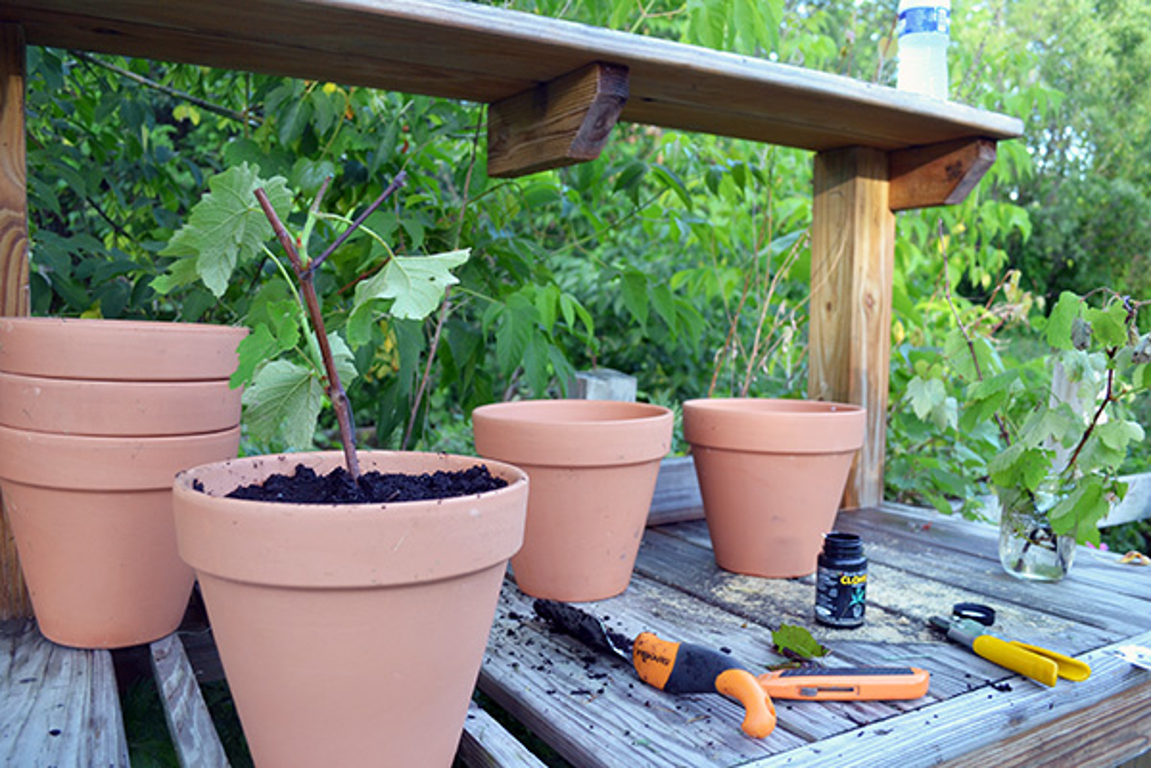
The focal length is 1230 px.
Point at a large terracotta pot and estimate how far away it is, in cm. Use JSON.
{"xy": [578, 488], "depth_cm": 115.9}
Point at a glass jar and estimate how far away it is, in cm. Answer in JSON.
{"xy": [1033, 534], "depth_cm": 129.3}
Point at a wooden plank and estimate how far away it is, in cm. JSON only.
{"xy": [854, 298], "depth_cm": 157.3}
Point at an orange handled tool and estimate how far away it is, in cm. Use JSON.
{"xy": [703, 678], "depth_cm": 96.6}
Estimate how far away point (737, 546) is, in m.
1.299
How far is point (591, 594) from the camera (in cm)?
119.6
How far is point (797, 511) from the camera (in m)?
1.274
